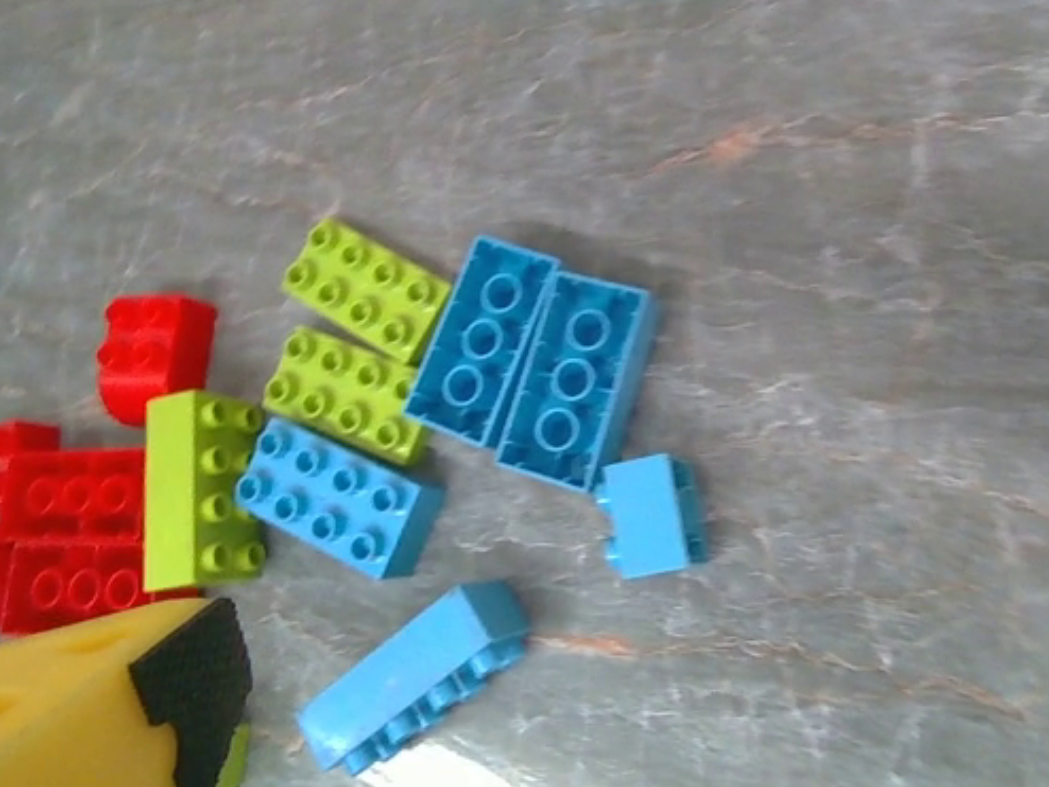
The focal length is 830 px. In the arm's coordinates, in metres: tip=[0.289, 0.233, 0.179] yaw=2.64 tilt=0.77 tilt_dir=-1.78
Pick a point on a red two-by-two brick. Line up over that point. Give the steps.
Red two-by-two brick: pixel (160, 334)
Spot straight below the gripper: (799, 592)
Error right in the image ≈ -0.225 m
Error up in the image ≈ 0.089 m
Image right, in the arm's axes = (cos(yaw), sin(yaw)) = (cos(2.64), sin(2.64)) = (-0.877, 0.481)
Image up, in the arm's axes = (-sin(yaw), cos(yaw)) = (-0.481, -0.877)
Move = error right × image right + error up × image up = -0.225 × (-0.877, 0.481) + 0.089 × (-0.481, -0.877) = (0.155, -0.186) m
Goal = tip + move = (0.289, 0.233) + (0.155, -0.186) = (0.444, 0.047) m
Length of the move = √(0.155² + (-0.186)²) = 0.242 m
Already lined up (within 0.02 m)? 0.242 ≥ 0.02, so no
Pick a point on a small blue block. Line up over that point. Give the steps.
Small blue block: pixel (466, 635)
Spot straight below the gripper: (799, 592)
Error right in the image ≈ -0.091 m
Error up in the image ≈ -0.011 m
Image right, in the arm's axes = (cos(yaw), sin(yaw)) = (cos(2.64), sin(2.64)) = (-0.877, 0.481)
Image up, in the arm's axes = (-sin(yaw), cos(yaw)) = (-0.481, -0.877)
Move = error right × image right + error up × image up = -0.091 × (-0.877, 0.481) + (-0.011) × (-0.481, -0.877) = (0.085, -0.034) m
Goal = tip + move = (0.289, 0.233) + (0.085, -0.034) = (0.374, 0.199) m
Length of the move = √(0.085² + (-0.034)²) = 0.092 m
Already lined up (within 0.02 m)? 0.092 ≥ 0.02, so no
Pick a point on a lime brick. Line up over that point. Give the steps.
Lime brick: pixel (202, 539)
Spot straight below the gripper: (799, 592)
Error right in the image ≈ -0.189 m
Error up in the image ≈ 0.015 m
Image right, in the arm's axes = (cos(yaw), sin(yaw)) = (cos(2.64), sin(2.64)) = (-0.877, 0.481)
Image up, in the arm's axes = (-sin(yaw), cos(yaw)) = (-0.481, -0.877)
Move = error right × image right + error up × image up = -0.189 × (-0.877, 0.481) + 0.015 × (-0.481, -0.877) = (0.159, -0.104) m
Goal = tip + move = (0.289, 0.233) + (0.159, -0.104) = (0.448, 0.129) m
Length of the move = √(0.159² + (-0.104)²) = 0.190 m
Already lined up (within 0.02 m)? 0.190 ≥ 0.02, so no
